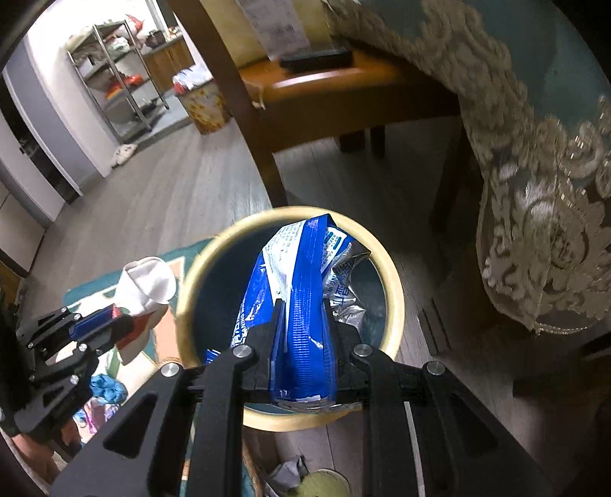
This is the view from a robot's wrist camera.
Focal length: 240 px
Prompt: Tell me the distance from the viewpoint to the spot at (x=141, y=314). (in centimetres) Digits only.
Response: 14.7

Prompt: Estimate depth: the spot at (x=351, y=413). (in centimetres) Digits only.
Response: 37.3

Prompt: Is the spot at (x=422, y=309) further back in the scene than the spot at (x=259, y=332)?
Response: yes

